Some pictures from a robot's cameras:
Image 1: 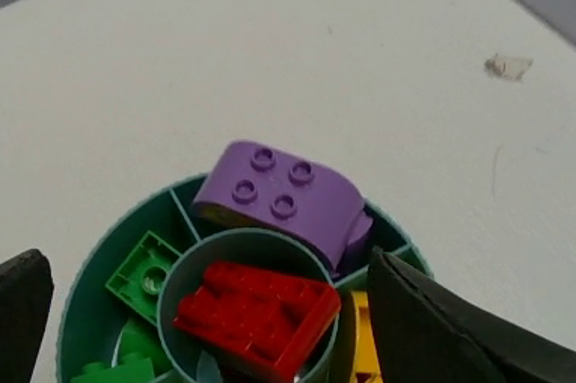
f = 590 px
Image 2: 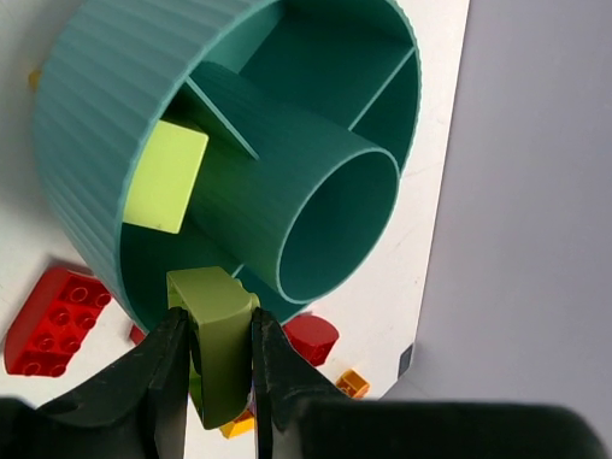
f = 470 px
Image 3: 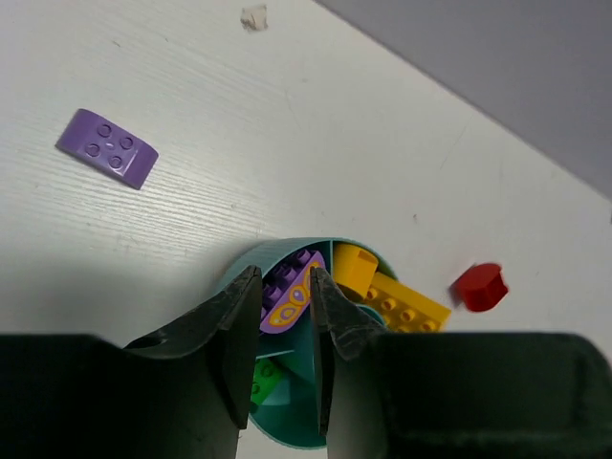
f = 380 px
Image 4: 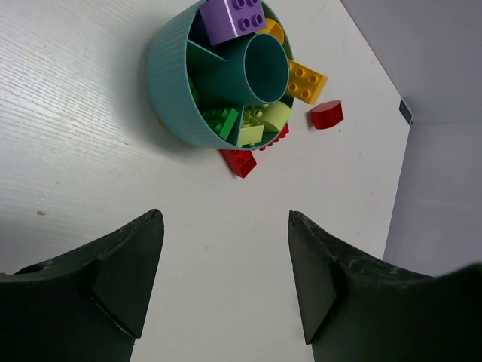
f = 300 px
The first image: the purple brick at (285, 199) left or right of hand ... Right
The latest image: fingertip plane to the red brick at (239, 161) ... 0.19 m
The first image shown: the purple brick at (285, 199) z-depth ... 0.22 m
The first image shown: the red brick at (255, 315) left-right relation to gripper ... Right
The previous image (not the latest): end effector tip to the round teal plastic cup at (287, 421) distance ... 0.17 m
